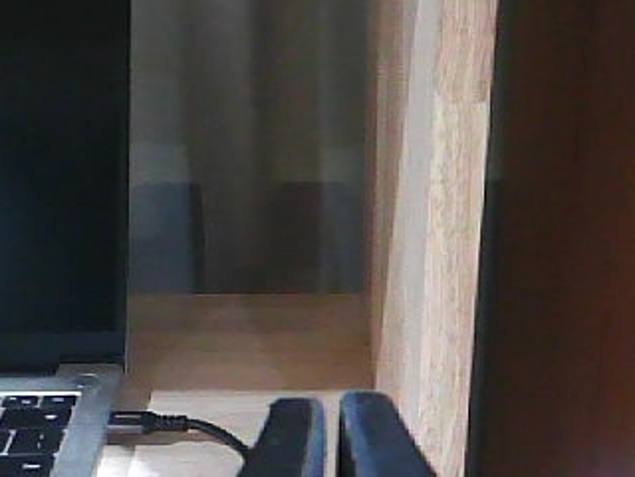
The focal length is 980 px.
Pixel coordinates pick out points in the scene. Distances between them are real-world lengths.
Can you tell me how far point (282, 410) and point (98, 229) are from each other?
1.408 ft

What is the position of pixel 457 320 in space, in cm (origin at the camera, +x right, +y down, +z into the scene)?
(4.5, 2.6, 31.5)

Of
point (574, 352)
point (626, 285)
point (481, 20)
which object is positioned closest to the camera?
point (481, 20)

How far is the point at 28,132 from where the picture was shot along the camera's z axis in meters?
0.525

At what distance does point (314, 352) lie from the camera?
0.606 metres

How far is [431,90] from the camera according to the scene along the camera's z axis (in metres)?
0.292

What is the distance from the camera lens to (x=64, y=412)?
472 mm

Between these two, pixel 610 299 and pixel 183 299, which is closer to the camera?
pixel 610 299

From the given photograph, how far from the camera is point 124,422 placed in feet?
1.527

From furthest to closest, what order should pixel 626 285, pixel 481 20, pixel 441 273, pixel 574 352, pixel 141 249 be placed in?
pixel 141 249 > pixel 574 352 > pixel 626 285 > pixel 441 273 > pixel 481 20

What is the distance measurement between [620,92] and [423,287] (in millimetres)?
243

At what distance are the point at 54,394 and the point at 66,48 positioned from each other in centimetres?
18.4

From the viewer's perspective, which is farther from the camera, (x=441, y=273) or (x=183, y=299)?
(x=183, y=299)

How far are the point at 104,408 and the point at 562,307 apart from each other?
287 mm

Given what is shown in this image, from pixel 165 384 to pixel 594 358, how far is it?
0.236m

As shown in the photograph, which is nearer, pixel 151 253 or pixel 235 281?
pixel 151 253

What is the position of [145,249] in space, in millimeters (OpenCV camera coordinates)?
(-115, 7, 663)

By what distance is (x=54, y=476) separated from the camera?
42.6cm

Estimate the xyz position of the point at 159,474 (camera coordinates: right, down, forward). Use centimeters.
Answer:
(-7.1, 10.7, 45.0)

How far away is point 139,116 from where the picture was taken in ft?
2.124

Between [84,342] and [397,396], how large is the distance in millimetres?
184

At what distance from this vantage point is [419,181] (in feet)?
1.080

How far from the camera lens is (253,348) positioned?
0.563m
